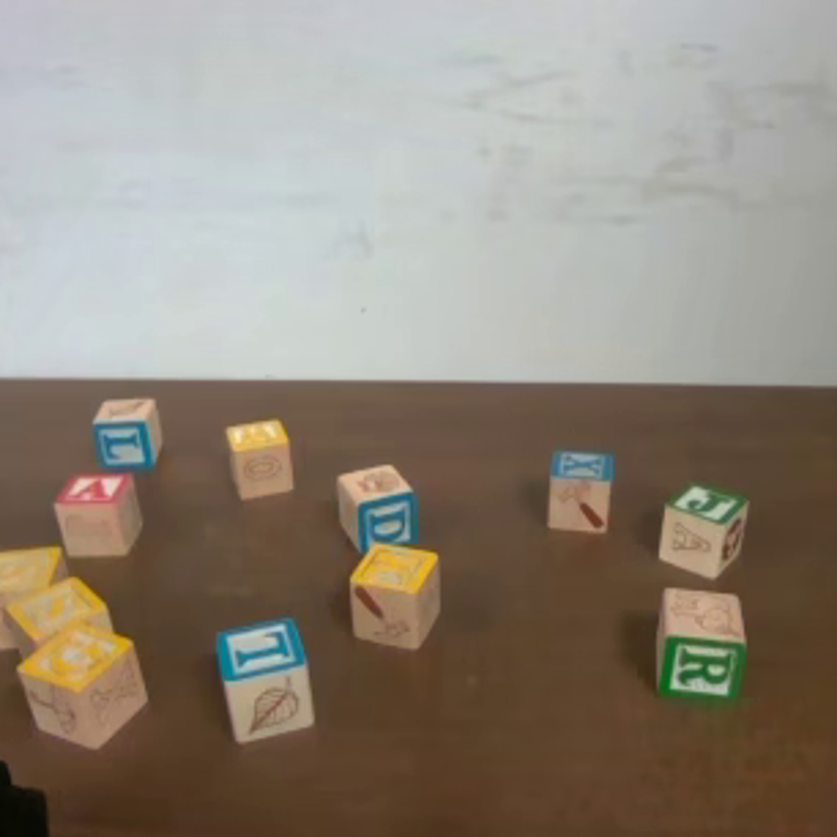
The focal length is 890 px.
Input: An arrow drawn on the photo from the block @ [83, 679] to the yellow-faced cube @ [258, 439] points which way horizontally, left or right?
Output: right
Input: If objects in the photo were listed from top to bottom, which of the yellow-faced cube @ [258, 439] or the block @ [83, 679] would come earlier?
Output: the yellow-faced cube
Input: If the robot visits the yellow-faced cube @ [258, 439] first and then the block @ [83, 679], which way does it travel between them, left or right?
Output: left
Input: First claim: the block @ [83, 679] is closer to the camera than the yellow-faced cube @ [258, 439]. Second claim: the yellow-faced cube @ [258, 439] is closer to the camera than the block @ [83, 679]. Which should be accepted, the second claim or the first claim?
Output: the first claim
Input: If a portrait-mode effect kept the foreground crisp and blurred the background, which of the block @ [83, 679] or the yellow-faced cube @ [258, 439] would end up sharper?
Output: the block
